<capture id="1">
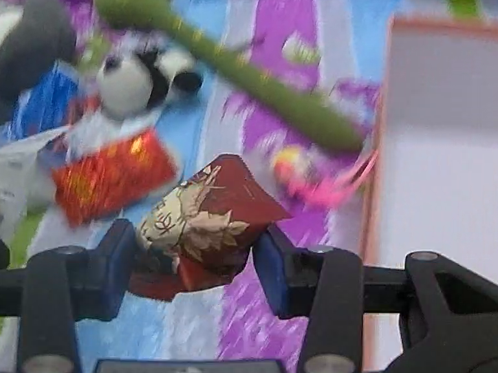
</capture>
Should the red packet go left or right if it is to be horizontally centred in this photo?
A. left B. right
B.
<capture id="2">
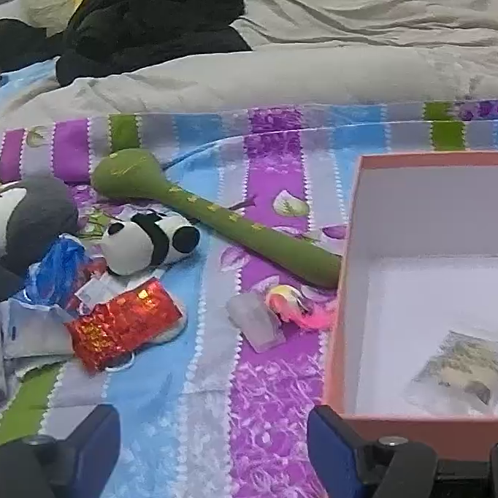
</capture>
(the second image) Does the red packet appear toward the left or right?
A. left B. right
A.
